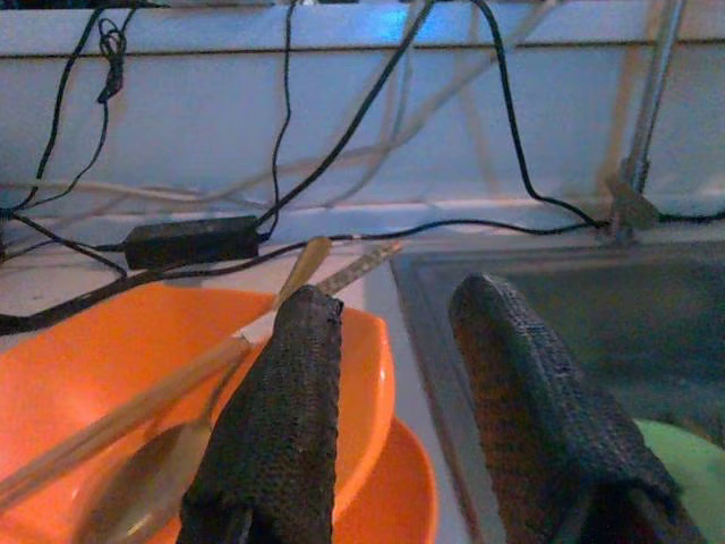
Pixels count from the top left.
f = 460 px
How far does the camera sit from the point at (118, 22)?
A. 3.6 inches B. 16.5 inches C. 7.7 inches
B.
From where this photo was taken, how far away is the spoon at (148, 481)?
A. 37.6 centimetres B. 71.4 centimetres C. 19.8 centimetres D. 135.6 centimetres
C.
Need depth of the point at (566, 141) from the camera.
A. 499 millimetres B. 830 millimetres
A.
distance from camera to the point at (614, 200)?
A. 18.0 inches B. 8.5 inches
A.
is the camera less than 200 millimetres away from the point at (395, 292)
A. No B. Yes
A.
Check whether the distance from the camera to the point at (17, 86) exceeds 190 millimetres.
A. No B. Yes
B.
